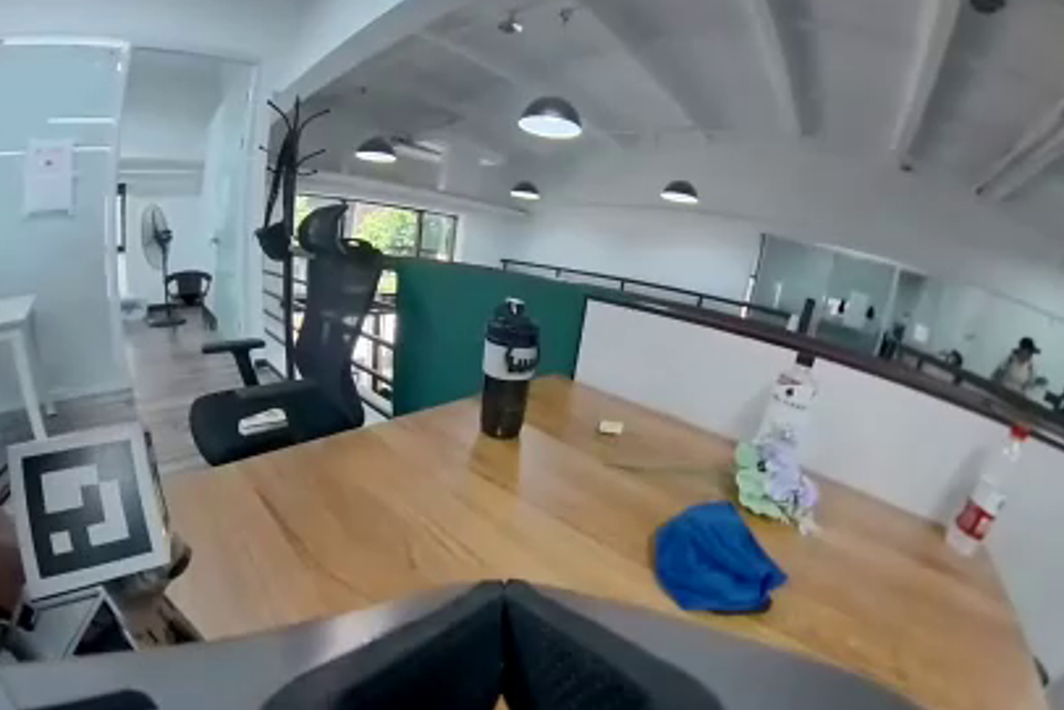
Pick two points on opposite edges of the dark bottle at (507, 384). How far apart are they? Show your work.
True size: about 21.1 cm
Edges: (503, 436), (516, 300)
Apparent size = sqrt((516 - 503)^2 + (436 - 300)^2) = 137 px
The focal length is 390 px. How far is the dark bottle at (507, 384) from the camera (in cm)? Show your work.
Depth = focal length * true size / apparent size = 390 * 21.1 / 137 = 60.1 cm
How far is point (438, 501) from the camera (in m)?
0.464
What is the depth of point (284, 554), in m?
0.346
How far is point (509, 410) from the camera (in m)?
0.611
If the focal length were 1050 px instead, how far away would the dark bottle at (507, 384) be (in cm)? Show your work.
Depth = focal length * true size / apparent size = 1050 * 21.1 / 137 = 161.7 cm
